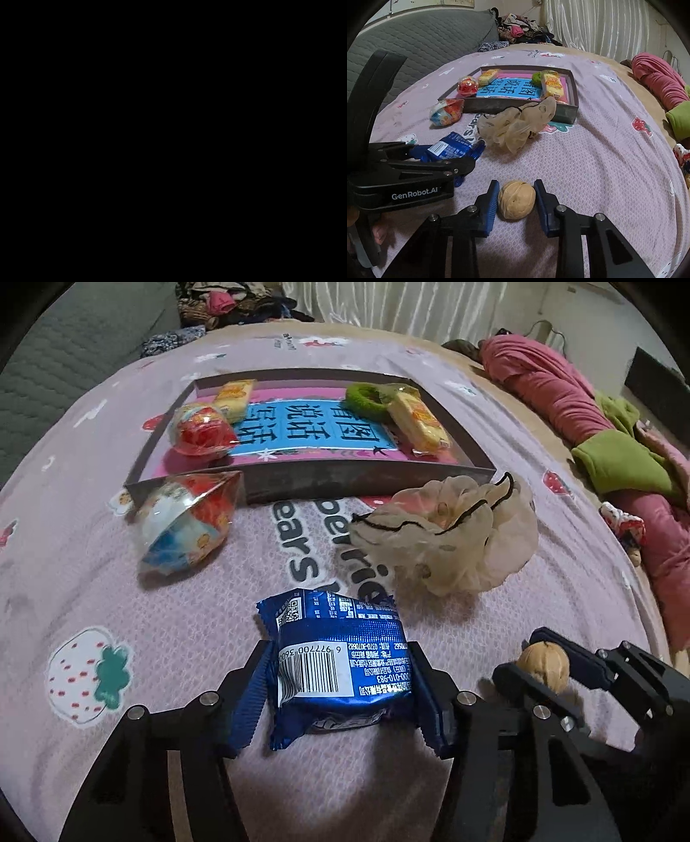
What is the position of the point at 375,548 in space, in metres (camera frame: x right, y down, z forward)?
(0.017, -0.014, 0.132)

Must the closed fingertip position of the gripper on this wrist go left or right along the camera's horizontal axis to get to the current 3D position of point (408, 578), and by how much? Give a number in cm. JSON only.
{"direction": "right", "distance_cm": 3.9}

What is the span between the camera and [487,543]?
11.5 centimetres

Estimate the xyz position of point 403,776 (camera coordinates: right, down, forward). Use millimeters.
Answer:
(28, 88, 91)

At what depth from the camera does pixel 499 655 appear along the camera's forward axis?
12.8cm

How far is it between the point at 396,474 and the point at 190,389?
292 mm

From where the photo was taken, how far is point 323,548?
0.162m

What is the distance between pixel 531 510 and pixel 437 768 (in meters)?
0.139

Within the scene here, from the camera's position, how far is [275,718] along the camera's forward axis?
86 millimetres

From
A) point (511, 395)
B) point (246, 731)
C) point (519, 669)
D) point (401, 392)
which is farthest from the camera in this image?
point (511, 395)

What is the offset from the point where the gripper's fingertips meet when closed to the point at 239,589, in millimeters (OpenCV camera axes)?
(-56, -28, 8)

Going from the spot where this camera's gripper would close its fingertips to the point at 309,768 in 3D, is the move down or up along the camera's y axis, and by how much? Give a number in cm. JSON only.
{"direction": "down", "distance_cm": 4.7}

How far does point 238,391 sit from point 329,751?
32.1 centimetres

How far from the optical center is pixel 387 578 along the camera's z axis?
15.1 centimetres

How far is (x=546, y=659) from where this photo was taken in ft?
0.322

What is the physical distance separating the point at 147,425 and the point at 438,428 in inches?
13.25

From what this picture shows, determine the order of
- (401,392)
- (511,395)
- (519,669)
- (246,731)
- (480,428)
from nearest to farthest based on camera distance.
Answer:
(246,731), (519,669), (401,392), (480,428), (511,395)

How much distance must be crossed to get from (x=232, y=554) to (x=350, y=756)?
0.128 m

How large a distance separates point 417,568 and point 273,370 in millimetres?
329

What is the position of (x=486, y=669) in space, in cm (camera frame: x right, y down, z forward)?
(7.8, 5.0, 12.3)

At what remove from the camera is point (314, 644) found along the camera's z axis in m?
0.097

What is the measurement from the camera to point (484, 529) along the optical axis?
11.3 centimetres

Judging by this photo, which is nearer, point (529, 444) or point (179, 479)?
point (179, 479)

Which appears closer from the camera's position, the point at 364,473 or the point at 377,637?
the point at 377,637

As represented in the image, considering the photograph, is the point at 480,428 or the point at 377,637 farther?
the point at 480,428

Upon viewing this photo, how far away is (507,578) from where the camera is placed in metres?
0.160

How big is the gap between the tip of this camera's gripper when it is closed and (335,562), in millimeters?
50
